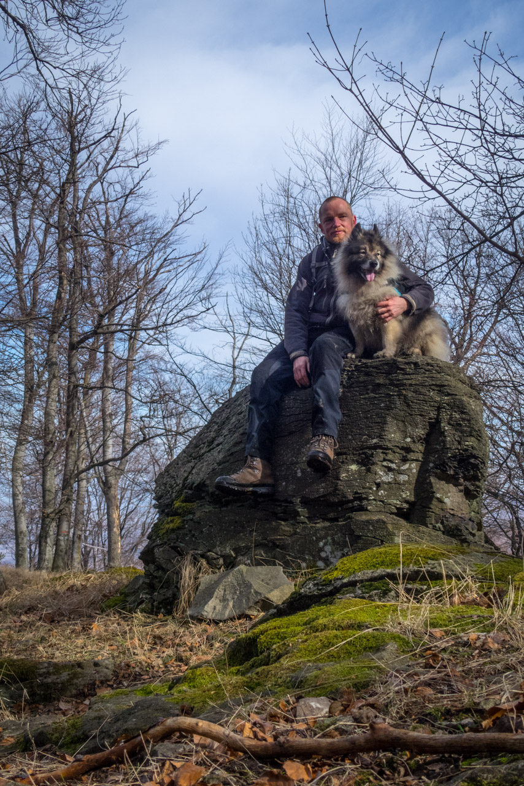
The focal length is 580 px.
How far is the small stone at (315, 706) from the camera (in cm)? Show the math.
Edge pixels: (295, 707), (329, 706)
True size ≈ 11.5 cm
Size in the image = √((329 - 295)² + (707 - 706)²) = 34 px
Depth = focal length × true size / size in the image = 580 × 11.5 / 34 = 196.2 cm
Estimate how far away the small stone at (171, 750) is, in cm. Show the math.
Edge pixels: (151, 748), (191, 750)
True size ≈ 13.3 cm
Size in the image = √((191 - 151)² + (750 - 748)²) = 40 px
Depth = focal length × true size / size in the image = 580 × 13.3 / 40 = 192.8 cm
